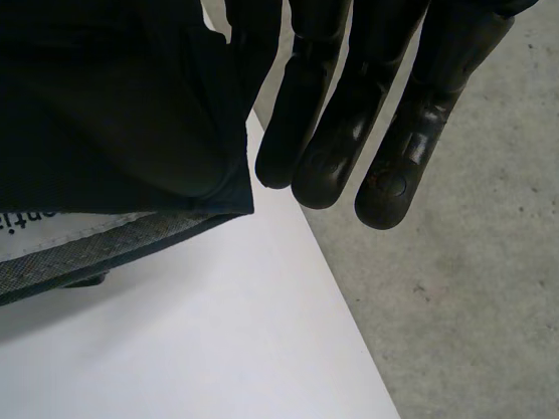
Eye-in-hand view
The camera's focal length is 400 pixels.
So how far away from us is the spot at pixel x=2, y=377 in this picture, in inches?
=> around 6in
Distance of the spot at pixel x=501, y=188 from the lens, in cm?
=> around 51cm
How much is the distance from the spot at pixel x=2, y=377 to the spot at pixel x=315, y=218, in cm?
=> around 48cm
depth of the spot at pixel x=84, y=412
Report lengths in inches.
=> around 7in
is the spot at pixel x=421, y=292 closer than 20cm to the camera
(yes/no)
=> no
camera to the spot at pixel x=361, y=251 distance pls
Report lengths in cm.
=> around 58cm
